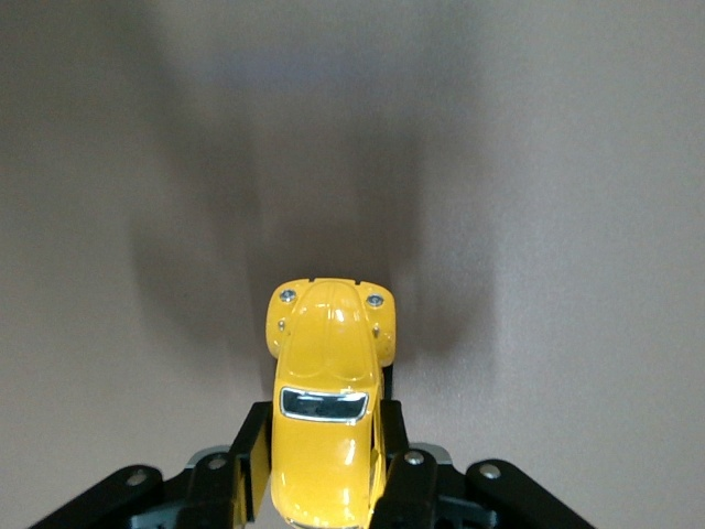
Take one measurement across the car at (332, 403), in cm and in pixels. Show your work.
True span ≈ 3.3 cm
Opposite edges: (273, 403), (378, 403)
Span in pixels = 378 - 273 = 105 px
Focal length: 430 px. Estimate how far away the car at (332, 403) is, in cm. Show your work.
Depth = focal length * true span / span in pixels = 430 * 3.3 / 105 = 13.5 cm
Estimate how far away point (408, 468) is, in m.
0.111
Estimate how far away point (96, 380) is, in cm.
17.6
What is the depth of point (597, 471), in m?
0.167
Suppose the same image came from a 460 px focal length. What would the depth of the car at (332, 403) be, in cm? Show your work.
Depth = focal length * true span / span in pixels = 460 * 3.3 / 105 = 14.5 cm
